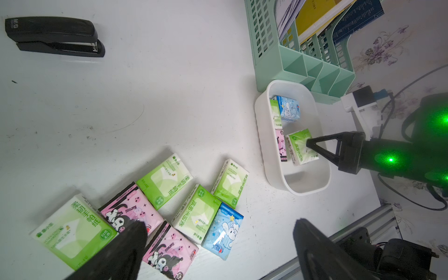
What's the left-right and up-down distance between where the gripper is pointing and the black stapler at (x=67, y=36)?
[A] left by 22.7 cm; up by 10.9 cm [B] right by 22.7 cm; down by 10.9 cm [C] left by 22.7 cm; down by 10.9 cm [D] right by 22.7 cm; up by 10.9 cm
A
What's the left-right and up-down distance between where the gripper is pointing and the blue pack at (x=221, y=234)?
[A] right by 0.1 cm; down by 17.4 cm [B] right by 0.1 cm; up by 17.4 cm
A
What's the left-right and up-down distance between where the gripper is pointing and the light green pack at (x=75, y=232)?
[A] right by 18.3 cm; up by 10.0 cm [B] right by 18.3 cm; down by 10.0 cm [C] left by 18.3 cm; up by 10.0 cm [D] left by 18.3 cm; down by 10.0 cm
D
how far r the fingers from the box at (x=161, y=184)
[A] 131.7 cm [B] 68.2 cm [C] 18.2 cm [D] 35.3 cm
C
Would a 10 cm advance of the TCP along its approach vector fall short of the black stapler at (x=67, y=36)?
[A] Yes [B] No
A
How far forward along the tool axis does the light green pack at (x=75, y=232) sit relative to the gripper's fingertips?
[A] 6.3 cm [B] 12.3 cm
A
What's the forward offset of the blue pack at (x=221, y=234) from the fingertips along the tool axis?
[A] 6.6 cm [B] 10.9 cm
B
